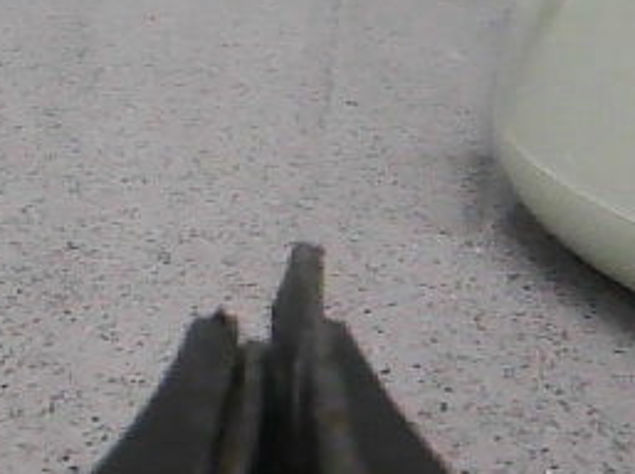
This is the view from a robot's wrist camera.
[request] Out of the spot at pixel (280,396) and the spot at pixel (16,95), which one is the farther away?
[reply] The spot at pixel (16,95) is deeper.
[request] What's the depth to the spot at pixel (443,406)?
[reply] It's roughly 31.4 centimeters from the lens.
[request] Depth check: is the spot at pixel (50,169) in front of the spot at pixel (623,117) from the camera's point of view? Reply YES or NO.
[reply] NO
